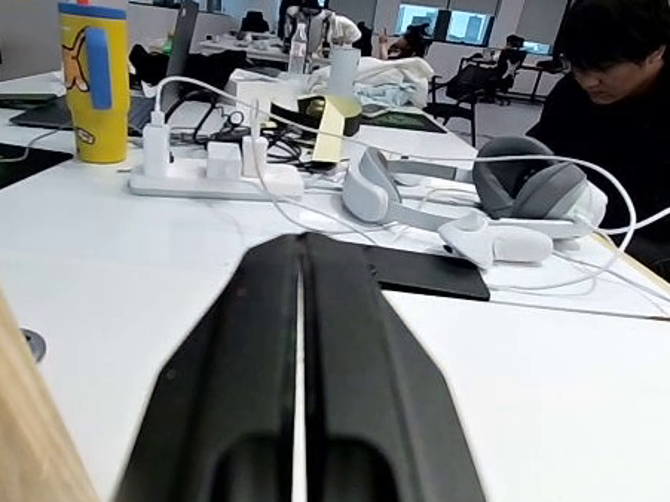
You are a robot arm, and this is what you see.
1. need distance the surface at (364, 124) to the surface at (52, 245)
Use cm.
91.4 cm
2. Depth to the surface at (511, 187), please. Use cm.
65.4 cm
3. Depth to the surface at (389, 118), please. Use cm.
129.6 cm
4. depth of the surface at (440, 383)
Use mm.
65 mm
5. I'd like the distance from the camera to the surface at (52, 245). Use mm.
395 mm
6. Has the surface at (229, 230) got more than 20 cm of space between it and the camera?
yes
